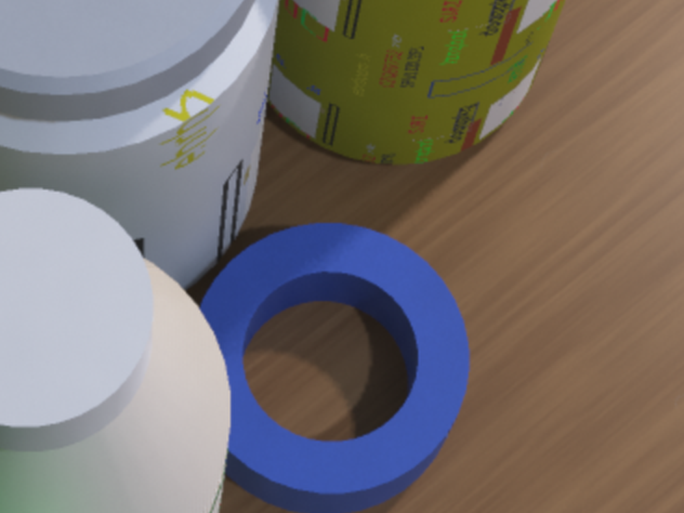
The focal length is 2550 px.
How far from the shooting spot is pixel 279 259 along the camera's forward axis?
469mm

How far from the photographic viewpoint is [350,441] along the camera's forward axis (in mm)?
460

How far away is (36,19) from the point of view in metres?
0.373

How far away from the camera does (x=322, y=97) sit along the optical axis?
0.468 meters

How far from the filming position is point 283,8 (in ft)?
1.466

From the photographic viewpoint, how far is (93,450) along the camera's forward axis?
1.076 ft

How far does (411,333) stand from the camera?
1.541 ft

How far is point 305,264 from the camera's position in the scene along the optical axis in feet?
1.540
